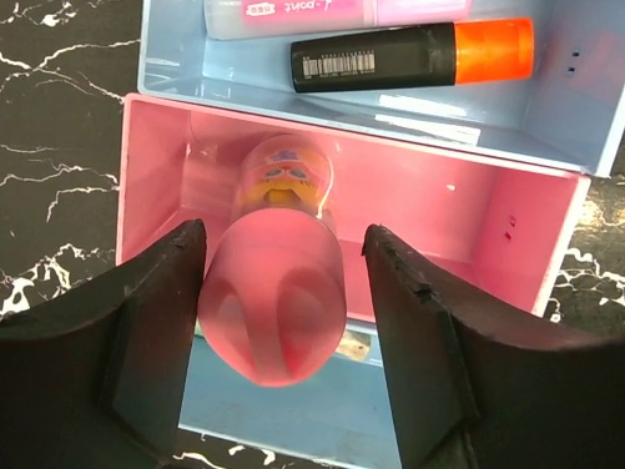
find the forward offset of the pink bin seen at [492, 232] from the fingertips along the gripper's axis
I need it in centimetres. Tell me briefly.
About 4.8 centimetres.

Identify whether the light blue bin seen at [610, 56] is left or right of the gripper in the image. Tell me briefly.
Right.

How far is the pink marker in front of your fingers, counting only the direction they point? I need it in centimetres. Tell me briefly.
11.1 centimetres from the fingertips.

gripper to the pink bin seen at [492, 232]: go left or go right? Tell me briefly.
The pink bin seen at [492, 232]? right.

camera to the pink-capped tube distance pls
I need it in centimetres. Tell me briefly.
About 12.3 centimetres from the camera.

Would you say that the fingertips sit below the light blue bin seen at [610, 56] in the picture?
Yes.

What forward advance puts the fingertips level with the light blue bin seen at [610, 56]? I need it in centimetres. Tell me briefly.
About 5.5 centimetres.

